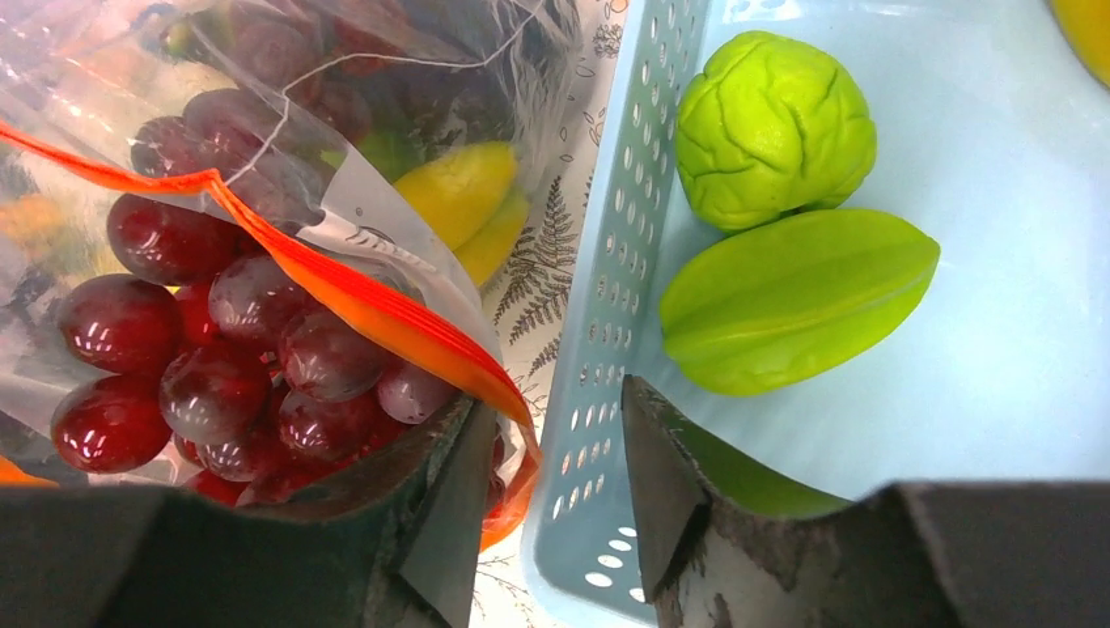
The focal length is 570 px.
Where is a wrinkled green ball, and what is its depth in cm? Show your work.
Position in the image: (776, 127)
Opposite edges: (675, 147), (865, 101)
Apparent size = sqrt((865 - 675)**2 + (147 - 101)**2) = 195 px
Real size ~ 6.3 cm
Depth = focal length * real size / apparent size = 570 * 6.3 / 195 = 18.4 cm
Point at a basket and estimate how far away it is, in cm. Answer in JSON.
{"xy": [988, 101], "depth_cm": 21.9}
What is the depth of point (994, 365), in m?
0.210
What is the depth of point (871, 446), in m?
0.221
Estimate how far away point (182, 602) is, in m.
0.033
